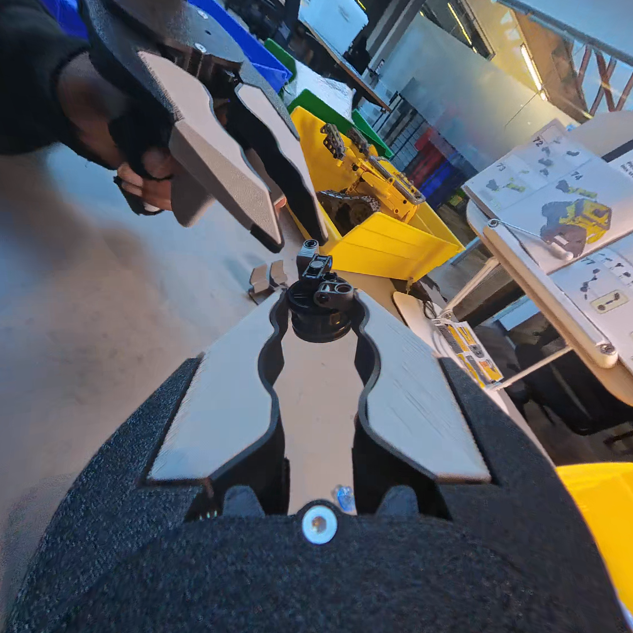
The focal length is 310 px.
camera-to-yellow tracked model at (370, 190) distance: 44 cm.
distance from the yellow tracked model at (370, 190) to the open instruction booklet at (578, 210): 25 cm.
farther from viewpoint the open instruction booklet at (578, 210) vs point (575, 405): Point (575, 405).
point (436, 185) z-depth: 465 cm.
